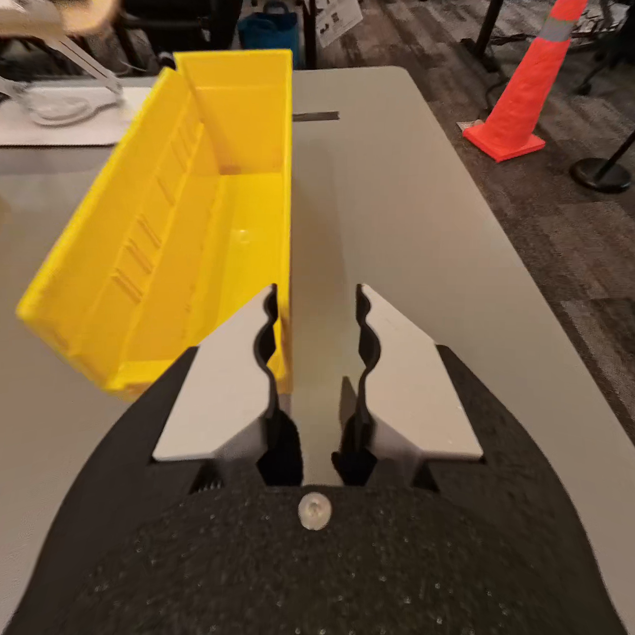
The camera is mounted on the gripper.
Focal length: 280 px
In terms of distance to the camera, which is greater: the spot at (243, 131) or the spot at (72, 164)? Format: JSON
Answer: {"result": "spot at (72, 164)"}
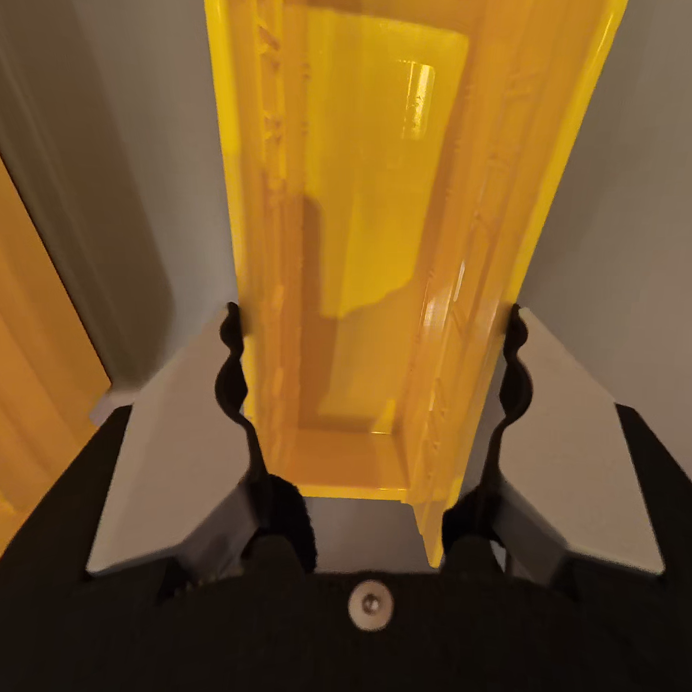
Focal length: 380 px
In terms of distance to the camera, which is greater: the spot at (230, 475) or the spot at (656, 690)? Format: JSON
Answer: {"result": "spot at (230, 475)"}
